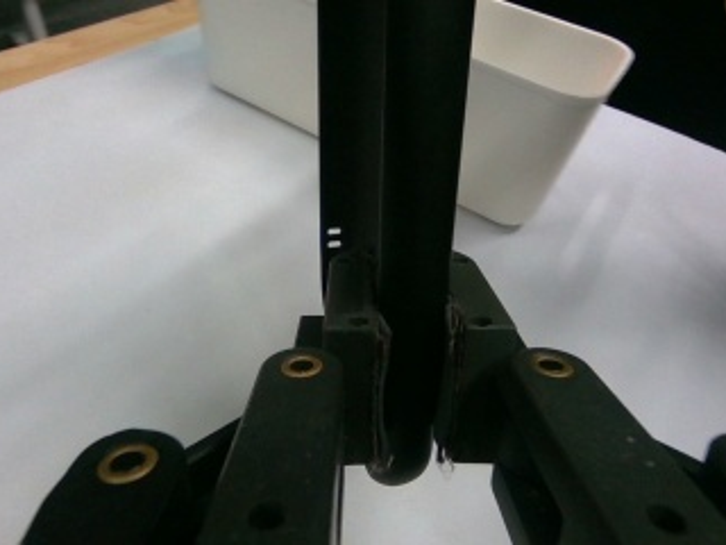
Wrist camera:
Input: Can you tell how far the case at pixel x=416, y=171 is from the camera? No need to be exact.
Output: Around 0.07 m.
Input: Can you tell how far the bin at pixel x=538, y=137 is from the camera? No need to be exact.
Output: Around 0.26 m.
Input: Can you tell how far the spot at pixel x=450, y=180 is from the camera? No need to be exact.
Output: Around 0.07 m.
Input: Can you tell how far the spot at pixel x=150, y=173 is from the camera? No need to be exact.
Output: Around 0.30 m.
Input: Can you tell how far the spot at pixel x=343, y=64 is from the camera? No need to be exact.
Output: Around 0.10 m.
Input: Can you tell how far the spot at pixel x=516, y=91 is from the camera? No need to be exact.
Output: Around 0.25 m.
